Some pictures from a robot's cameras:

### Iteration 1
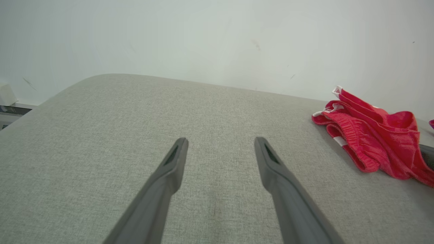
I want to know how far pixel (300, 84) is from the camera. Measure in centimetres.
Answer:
62 cm
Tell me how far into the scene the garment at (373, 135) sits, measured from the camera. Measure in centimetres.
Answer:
23 cm
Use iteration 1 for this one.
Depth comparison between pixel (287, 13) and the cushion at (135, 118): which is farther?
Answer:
Pixel (287, 13)

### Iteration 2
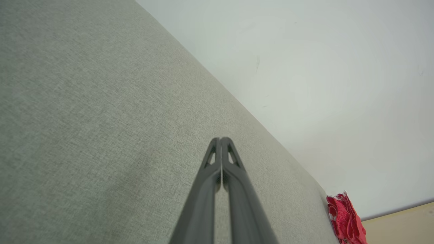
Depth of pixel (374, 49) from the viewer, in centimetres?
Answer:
51 cm
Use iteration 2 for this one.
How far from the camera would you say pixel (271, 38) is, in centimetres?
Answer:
53 cm
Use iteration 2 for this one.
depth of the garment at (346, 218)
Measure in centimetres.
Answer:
42 cm
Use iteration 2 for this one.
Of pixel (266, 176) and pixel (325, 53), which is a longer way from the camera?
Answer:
Pixel (325, 53)
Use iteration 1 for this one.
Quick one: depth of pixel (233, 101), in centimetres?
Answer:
34 cm
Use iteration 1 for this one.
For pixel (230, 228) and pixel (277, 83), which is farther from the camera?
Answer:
Pixel (277, 83)
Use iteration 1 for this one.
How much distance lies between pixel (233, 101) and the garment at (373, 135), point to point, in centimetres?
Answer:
22 cm
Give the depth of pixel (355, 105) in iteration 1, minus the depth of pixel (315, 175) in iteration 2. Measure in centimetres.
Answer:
-65 cm
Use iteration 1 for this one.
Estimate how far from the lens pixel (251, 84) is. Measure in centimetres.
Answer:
62 cm
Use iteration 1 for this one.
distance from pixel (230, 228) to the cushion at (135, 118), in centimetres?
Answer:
20 cm
